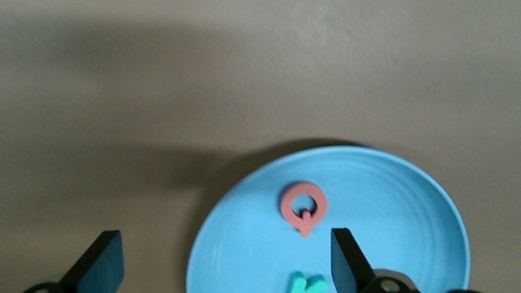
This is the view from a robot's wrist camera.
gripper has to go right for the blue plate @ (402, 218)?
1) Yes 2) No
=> 1) Yes
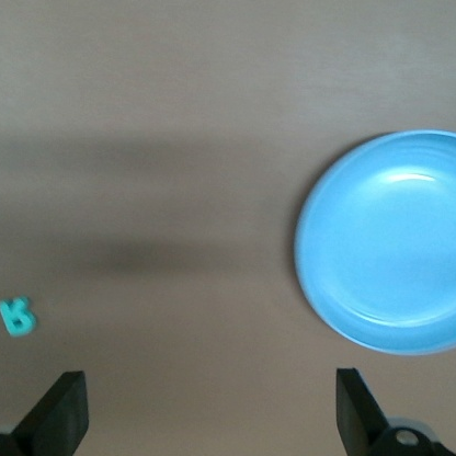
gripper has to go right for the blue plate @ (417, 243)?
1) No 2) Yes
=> 2) Yes
